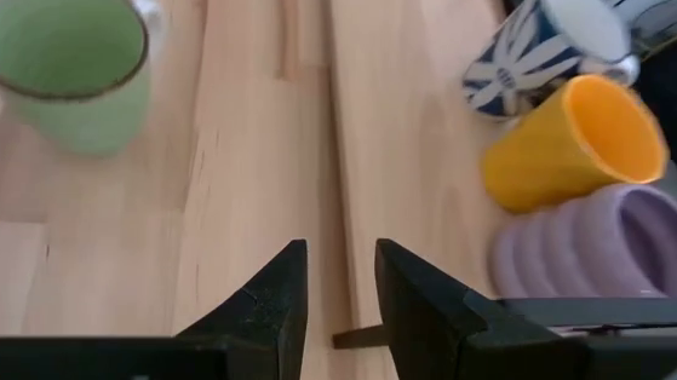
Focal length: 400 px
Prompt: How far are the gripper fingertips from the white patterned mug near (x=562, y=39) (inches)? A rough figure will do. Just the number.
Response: 11

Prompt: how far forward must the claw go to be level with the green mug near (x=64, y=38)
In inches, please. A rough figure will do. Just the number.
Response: 7

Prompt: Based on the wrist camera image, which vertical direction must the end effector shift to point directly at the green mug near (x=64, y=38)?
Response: up

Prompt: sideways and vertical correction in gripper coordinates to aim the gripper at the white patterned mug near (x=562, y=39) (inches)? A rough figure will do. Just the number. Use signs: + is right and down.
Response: [7, -2]

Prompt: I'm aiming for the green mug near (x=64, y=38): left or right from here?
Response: left

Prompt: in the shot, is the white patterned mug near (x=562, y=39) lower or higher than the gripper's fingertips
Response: higher

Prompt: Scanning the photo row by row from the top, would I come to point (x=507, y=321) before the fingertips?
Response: no

